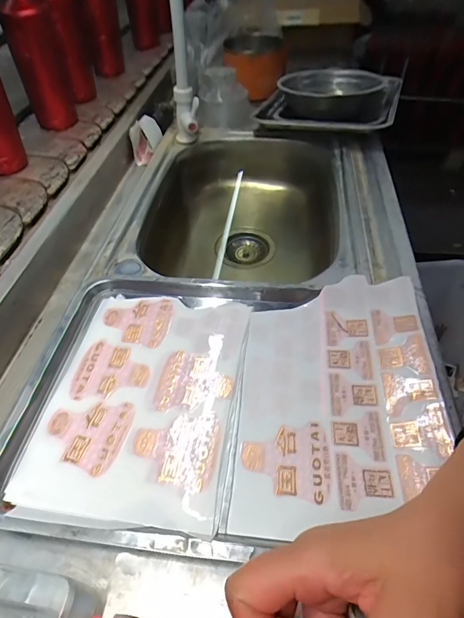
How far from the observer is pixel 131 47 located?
3.911 ft

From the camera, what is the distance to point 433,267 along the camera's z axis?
4.002ft

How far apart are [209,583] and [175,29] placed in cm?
77.7

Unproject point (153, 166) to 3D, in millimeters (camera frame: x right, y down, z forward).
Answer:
(-150, -269, 746)

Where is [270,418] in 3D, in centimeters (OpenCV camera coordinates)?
(3.7, 10.4, 35.9)

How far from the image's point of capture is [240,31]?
1.068 meters

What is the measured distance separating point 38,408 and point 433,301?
122.1 cm

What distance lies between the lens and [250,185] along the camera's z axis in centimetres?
74.6

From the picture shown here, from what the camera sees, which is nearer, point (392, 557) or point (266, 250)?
point (392, 557)

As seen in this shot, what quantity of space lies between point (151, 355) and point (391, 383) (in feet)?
0.809

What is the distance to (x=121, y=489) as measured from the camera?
31.2 cm

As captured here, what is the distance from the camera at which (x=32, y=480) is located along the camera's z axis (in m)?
0.319

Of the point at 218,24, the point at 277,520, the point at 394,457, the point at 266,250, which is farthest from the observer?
the point at 218,24

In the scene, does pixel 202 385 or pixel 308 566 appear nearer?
pixel 308 566

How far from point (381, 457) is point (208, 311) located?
0.234 meters

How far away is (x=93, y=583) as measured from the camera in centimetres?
27.3

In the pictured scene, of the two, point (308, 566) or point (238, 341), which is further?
point (238, 341)

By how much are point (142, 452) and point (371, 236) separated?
42.8 cm

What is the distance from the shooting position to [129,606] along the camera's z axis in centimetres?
26.3

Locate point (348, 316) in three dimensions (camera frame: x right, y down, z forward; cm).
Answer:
(13.1, 0.9, 43.7)

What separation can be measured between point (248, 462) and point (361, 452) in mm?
99

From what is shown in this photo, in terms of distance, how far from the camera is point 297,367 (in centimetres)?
39.6

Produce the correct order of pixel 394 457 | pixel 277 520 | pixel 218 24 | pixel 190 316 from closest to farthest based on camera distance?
pixel 277 520 → pixel 394 457 → pixel 190 316 → pixel 218 24
